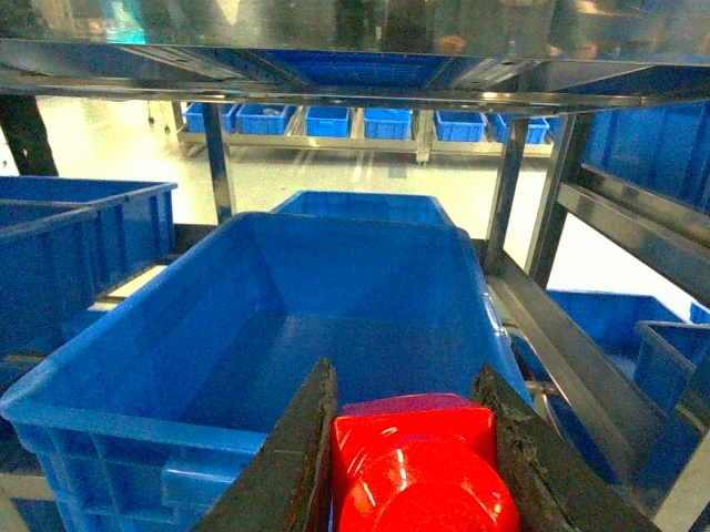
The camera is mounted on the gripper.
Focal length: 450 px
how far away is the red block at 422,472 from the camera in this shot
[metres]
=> approximately 0.067 metres
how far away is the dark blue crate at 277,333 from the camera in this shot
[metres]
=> approximately 0.640 metres
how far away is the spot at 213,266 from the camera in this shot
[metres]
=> approximately 0.526 metres
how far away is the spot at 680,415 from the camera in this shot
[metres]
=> approximately 0.370 metres
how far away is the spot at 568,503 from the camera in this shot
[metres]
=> approximately 0.061 metres
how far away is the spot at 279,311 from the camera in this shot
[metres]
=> approximately 0.687 metres
